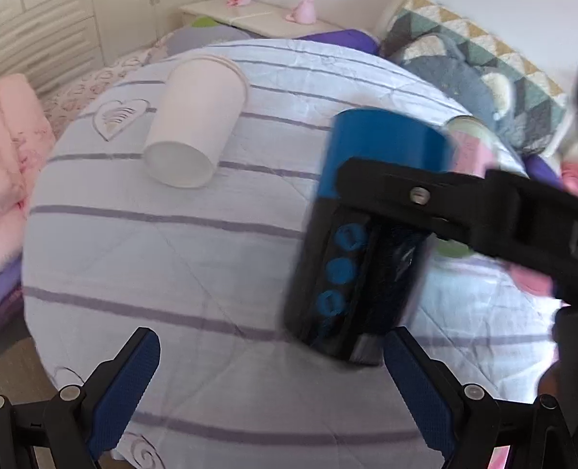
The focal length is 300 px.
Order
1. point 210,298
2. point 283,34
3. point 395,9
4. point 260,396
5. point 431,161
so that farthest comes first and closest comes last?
point 283,34, point 395,9, point 210,298, point 260,396, point 431,161

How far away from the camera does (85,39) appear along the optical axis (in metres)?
1.16

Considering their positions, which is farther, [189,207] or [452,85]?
[452,85]

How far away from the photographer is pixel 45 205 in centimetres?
18.6

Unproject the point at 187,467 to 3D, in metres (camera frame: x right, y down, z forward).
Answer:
(-0.051, 0.122, 0.114)

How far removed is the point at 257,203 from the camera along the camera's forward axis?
212 millimetres

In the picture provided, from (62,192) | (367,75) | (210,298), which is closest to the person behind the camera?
(210,298)

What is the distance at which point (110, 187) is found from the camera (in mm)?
202

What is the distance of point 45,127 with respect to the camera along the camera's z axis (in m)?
0.61

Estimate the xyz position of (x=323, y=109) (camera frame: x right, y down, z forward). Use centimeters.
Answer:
(3.8, -13.2, 29.5)

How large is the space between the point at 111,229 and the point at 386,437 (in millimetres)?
222

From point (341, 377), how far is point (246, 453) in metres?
0.07

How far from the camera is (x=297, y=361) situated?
156 millimetres

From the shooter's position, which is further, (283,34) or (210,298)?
(283,34)

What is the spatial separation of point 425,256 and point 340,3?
147.2 cm

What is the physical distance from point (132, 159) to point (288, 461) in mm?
245

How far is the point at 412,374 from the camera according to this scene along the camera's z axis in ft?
0.28

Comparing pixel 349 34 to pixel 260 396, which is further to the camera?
pixel 349 34

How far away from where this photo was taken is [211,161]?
0.19m

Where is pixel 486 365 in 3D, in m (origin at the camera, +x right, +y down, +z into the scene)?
(0.144, 0.091, 0.165)

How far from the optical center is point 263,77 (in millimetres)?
319

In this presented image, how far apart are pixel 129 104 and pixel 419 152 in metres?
0.28

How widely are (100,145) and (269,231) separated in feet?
0.59
